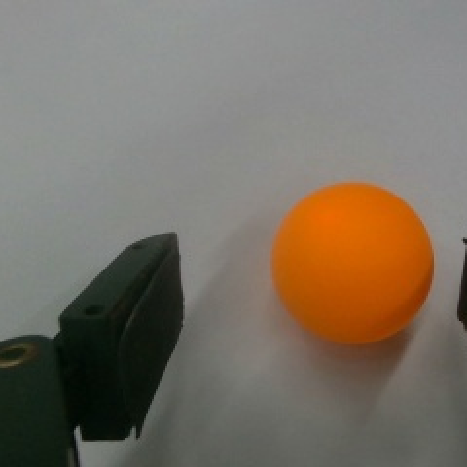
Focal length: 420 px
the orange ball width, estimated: 1.5 inches
